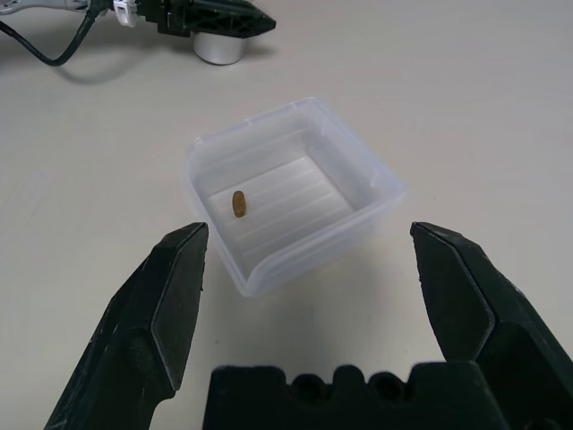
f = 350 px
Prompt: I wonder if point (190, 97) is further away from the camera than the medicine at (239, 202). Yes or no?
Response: yes

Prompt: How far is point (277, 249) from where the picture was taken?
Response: approximately 23.6 centimetres

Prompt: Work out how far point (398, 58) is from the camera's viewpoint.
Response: approximately 38.4 centimetres

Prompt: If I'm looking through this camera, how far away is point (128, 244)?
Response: approximately 24.4 centimetres

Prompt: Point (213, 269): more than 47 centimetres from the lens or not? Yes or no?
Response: no

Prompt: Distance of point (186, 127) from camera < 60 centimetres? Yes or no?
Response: yes

